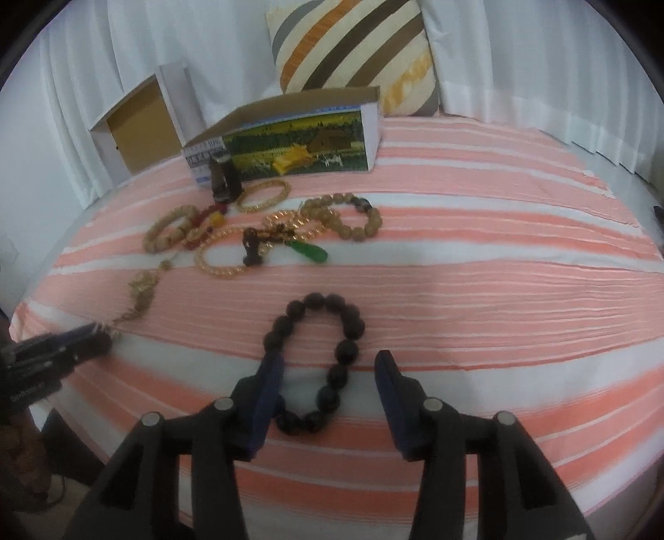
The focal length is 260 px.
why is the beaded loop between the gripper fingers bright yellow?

it isn't yellow, its beads are black

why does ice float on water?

ice is less dense than liquid water because water expands as it freezes.

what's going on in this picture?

a robot gripper is positioned over a dark beaded loop on a striped cloth, with more bracelets, a printed box and a cushion further back.

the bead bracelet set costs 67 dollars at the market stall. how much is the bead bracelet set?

67 dollars

Does point column 458, row 170 lie beyond 140 mm of the camera? Answer yes or no.

yes

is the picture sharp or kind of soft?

it's a bit soft and hazy, with fine details looking smeared.

